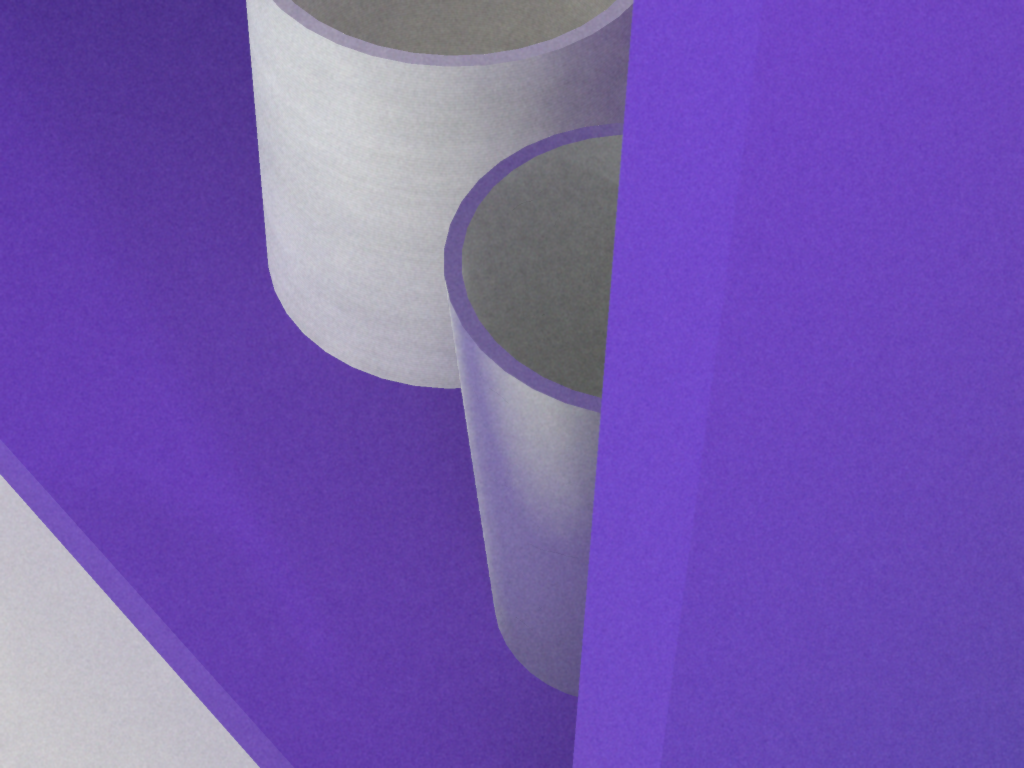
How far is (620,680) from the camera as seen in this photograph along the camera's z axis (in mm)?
307

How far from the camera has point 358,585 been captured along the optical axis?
1.544ft

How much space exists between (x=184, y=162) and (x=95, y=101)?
3.0 cm

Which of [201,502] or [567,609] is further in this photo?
[201,502]

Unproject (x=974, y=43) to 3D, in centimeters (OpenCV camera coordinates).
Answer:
(4.7, -3.5, 24.3)

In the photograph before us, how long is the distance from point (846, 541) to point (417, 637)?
17.2 centimetres

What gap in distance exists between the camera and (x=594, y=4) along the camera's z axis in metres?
0.507

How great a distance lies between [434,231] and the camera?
467 mm

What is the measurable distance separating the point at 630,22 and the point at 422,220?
2.22 inches

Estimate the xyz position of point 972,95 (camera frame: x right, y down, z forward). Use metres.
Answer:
(0.049, -0.030, 0.250)

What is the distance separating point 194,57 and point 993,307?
31.7cm

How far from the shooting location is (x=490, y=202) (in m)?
0.405

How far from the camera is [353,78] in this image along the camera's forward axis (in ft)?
1.448

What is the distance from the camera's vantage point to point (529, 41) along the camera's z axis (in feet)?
1.735

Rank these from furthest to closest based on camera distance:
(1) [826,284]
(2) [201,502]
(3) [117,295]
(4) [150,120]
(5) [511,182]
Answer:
(4) [150,120] > (3) [117,295] > (2) [201,502] > (5) [511,182] > (1) [826,284]

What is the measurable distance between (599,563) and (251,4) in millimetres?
199

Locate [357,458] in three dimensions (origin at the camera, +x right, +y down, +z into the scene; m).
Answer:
(-0.032, 0.015, 0.491)

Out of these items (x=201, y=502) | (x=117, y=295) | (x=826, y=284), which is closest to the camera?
(x=826, y=284)

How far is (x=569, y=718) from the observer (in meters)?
0.452

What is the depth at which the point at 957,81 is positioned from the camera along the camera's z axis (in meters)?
0.246

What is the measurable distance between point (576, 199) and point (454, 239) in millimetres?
34

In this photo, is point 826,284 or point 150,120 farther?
point 150,120
